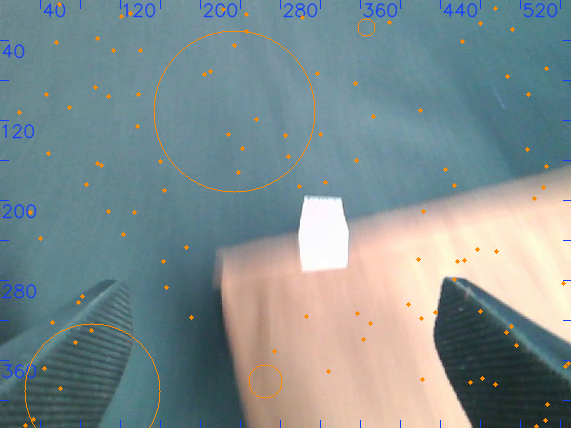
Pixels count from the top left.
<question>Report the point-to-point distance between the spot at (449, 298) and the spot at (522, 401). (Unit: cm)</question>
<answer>approximately 3.2 centimeters</answer>
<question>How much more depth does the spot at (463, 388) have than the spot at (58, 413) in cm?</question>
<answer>approximately 2.3 centimeters</answer>
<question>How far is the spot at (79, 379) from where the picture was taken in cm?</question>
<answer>approximately 9.3 centimeters</answer>
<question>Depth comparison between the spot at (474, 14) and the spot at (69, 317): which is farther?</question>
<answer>the spot at (474, 14)</answer>
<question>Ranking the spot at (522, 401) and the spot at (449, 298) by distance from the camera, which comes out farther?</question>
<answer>the spot at (449, 298)</answer>
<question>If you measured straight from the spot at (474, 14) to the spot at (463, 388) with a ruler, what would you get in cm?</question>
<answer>approximately 35.3 centimeters</answer>
